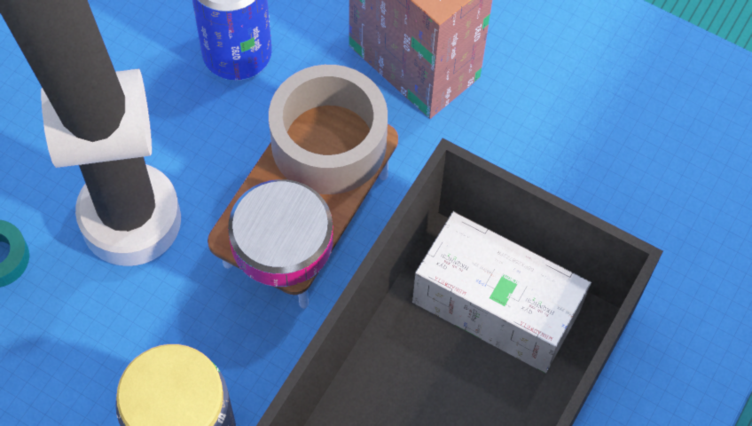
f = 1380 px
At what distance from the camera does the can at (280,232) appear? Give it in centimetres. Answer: 111.9 cm
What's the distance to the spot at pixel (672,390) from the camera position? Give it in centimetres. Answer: 116.8 cm
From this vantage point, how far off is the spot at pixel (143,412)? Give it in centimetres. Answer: 104.0 cm
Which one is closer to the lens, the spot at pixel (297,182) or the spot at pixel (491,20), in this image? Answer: The spot at pixel (297,182)
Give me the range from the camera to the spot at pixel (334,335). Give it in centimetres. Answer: 108.4 cm
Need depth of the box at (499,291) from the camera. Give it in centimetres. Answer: 113.2 cm
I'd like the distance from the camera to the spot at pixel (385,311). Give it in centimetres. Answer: 119.2 cm
